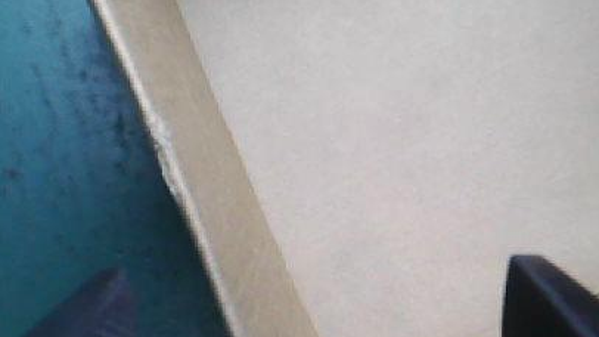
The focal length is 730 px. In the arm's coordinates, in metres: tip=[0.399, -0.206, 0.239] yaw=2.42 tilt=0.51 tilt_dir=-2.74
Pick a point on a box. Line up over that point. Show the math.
Box: at (422, 43)
Where the gripper would land: (219, 247)
Error right in the picture ≈ 0.084 m
Error up in the picture ≈ 0.079 m
Picture right, in the arm's axes = (cos(yaw), sin(yaw)) = (cos(2.42), sin(2.42)) = (-0.751, 0.661)
Picture up, in the arm's axes = (-sin(yaw), cos(yaw)) = (-0.661, -0.751)
Move = error right × picture right + error up × picture up = 0.084 × (-0.751, 0.661) + 0.079 × (-0.661, -0.751) = (-0.115, -0.004) m
Target = tip + move = (0.399, -0.206) + (-0.115, -0.004) = (0.284, -0.210) m
Length of the move = √((-0.115)² + (-0.004)²) = 0.115 m
Lined up before the move (within 0.02 m)? 0.115 ≥ 0.02, so no
